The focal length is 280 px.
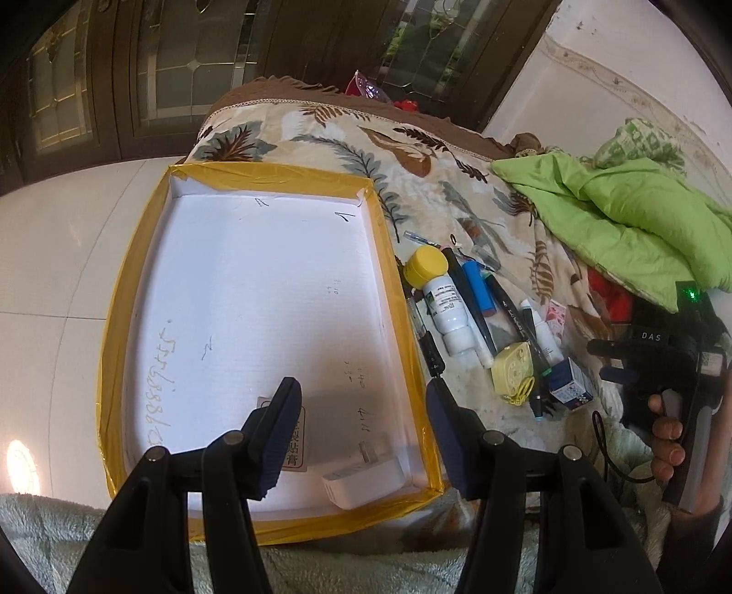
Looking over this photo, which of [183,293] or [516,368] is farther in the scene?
[516,368]

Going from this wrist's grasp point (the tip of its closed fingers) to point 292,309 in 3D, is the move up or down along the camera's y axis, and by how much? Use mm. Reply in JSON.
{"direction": "up", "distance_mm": 34}

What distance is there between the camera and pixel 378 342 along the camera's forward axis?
0.794ft

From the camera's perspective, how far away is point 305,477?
0.17m

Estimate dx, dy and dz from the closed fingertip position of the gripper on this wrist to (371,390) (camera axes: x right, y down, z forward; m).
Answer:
(0.006, 0.031, 0.088)

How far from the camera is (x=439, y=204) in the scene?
38.0 cm

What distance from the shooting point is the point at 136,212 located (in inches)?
26.85

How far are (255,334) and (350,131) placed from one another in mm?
384

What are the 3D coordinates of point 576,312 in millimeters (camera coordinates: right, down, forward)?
(385, 8, 404)

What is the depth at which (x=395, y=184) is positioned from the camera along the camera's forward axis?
0.37 meters

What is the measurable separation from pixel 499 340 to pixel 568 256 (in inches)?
12.06

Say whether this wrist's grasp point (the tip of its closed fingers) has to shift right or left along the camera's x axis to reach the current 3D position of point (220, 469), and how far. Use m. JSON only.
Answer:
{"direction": "left", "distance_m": 0.038}

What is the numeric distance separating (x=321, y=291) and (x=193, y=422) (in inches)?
6.08

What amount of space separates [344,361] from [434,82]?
1.16 metres

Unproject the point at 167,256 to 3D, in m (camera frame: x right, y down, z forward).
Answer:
(-0.183, -0.048, 0.213)

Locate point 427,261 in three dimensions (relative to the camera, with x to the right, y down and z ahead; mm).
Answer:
(65, -47, 279)

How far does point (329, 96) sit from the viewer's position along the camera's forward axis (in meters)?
0.49

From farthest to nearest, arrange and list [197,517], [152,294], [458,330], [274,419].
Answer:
[458,330] > [152,294] > [197,517] > [274,419]

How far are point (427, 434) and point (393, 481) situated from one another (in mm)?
43

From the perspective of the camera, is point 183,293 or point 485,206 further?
point 485,206

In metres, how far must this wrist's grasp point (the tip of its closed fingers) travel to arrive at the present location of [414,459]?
0.11

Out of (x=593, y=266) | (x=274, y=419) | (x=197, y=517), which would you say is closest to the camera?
(x=274, y=419)

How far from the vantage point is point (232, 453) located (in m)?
0.07

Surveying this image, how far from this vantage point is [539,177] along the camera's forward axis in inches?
17.86

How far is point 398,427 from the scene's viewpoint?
0.21 metres

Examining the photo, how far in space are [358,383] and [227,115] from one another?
0.53m

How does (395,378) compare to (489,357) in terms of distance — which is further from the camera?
(489,357)
